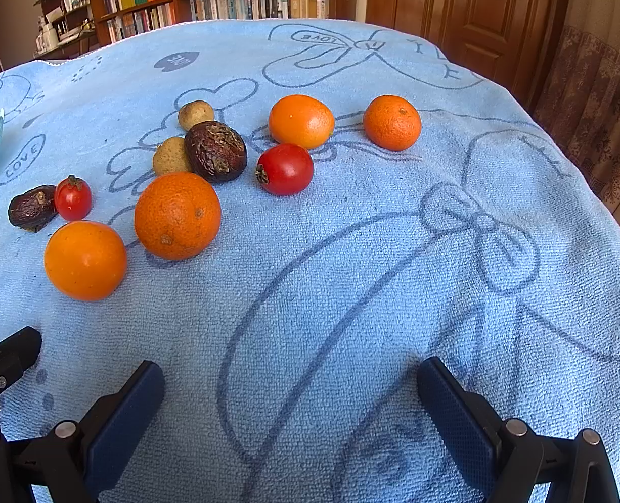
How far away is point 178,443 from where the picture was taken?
3.41 inches

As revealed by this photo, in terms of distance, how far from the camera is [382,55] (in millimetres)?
317

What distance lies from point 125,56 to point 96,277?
0.46 m

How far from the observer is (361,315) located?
0.397ft

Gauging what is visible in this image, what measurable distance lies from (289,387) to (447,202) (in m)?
0.12

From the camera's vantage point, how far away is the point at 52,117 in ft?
0.83

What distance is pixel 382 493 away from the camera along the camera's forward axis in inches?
3.05

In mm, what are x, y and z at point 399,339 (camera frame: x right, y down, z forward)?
(35, 34, 115)

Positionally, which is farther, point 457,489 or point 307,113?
point 307,113

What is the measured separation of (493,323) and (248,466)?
0.365 feet

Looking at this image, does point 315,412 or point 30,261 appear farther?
point 30,261

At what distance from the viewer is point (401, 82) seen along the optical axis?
275 mm

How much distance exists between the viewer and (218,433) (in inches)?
3.58

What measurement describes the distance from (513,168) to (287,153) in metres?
0.15

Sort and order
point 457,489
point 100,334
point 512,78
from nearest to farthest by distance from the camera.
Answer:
point 457,489
point 100,334
point 512,78

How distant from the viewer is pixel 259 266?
0.14 meters

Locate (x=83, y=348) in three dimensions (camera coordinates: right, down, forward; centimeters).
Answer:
(-9.9, 4.1, 10.5)

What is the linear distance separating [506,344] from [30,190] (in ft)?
0.90

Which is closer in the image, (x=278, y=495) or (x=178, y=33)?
(x=278, y=495)

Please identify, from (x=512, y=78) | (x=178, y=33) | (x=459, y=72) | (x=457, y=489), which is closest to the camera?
(x=457, y=489)

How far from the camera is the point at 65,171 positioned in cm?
18.7

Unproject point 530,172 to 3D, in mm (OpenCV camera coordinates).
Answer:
(153, -57, 171)

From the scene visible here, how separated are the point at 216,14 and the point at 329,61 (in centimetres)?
134.1
